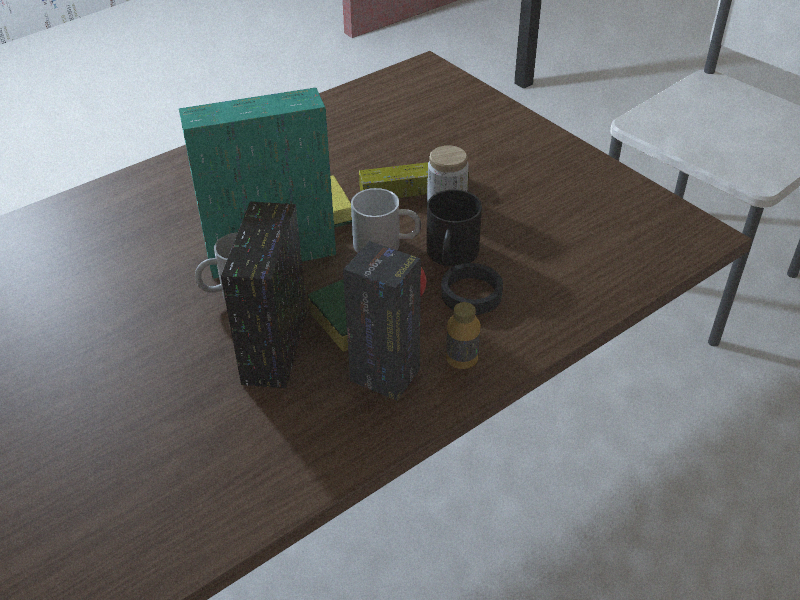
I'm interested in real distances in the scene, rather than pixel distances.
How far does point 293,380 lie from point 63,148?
2.00m

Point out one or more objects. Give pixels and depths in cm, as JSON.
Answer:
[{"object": "bottle", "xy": [463, 337], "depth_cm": 126.1}, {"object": "box", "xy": [383, 318], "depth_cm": 116.5}]

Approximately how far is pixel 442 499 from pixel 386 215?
0.76 meters

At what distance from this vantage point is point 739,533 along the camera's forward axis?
1.87 m

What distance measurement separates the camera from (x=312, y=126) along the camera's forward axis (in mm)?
1321

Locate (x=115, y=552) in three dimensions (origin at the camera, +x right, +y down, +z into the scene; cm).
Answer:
(-34.2, 30.3, 108.8)

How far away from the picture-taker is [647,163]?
2.86m

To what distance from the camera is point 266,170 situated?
1.35 metres

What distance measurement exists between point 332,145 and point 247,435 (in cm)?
70.9

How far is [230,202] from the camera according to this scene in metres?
1.37

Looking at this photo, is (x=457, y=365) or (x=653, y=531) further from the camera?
(x=653, y=531)

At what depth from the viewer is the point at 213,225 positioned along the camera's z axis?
1385mm

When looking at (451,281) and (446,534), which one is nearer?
(451,281)

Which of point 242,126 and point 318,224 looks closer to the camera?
point 242,126

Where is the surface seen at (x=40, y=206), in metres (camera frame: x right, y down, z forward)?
(-0.635, -0.165, 1.599)

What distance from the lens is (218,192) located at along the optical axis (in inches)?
53.10

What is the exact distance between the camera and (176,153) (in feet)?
5.64

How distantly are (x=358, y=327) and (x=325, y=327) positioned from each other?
0.532 ft
